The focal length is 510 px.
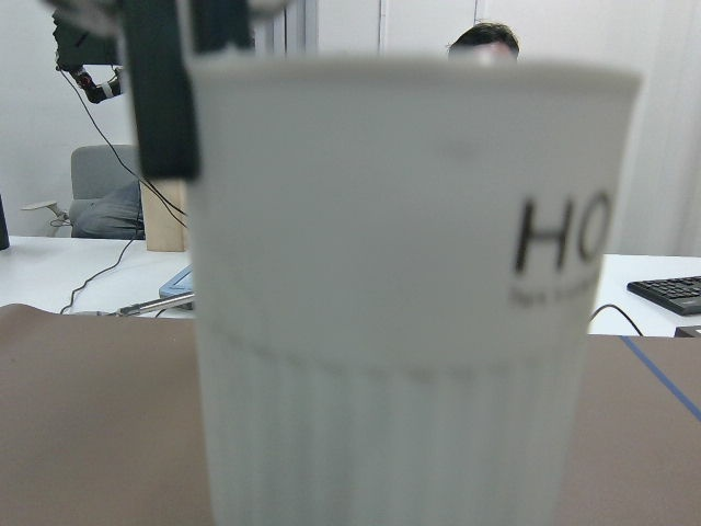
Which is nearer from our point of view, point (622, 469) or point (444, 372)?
point (444, 372)

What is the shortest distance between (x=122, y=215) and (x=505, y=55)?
1133 mm

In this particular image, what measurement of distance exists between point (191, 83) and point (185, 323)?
1.648 feet

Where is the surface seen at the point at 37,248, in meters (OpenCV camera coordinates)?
(-0.776, -0.033, 1.250)

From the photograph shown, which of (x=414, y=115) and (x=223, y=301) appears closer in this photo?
(x=414, y=115)

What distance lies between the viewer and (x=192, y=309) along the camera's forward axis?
0.918m

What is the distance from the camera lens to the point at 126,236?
4.584 feet

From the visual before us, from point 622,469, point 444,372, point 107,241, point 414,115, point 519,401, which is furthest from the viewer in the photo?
point 107,241

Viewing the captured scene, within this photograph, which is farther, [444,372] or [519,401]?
[519,401]

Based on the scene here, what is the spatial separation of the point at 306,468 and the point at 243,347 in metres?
0.055

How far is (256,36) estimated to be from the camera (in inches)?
19.64

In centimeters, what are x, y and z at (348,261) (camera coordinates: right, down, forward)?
(-0.1, 0.0, 15.2)

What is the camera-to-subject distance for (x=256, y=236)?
6.24 inches

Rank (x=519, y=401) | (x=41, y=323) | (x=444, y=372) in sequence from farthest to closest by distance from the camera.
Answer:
(x=41, y=323)
(x=519, y=401)
(x=444, y=372)

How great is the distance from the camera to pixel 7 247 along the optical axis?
4.096 ft

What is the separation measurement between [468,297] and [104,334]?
542mm

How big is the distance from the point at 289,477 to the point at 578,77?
0.210 metres

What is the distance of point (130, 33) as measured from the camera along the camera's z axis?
16.3 centimetres

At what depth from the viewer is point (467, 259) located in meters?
0.157

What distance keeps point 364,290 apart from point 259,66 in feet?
0.232

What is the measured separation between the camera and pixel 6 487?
360mm

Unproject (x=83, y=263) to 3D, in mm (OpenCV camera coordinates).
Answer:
(-609, 5, 1149)

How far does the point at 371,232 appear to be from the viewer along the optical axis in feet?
0.486
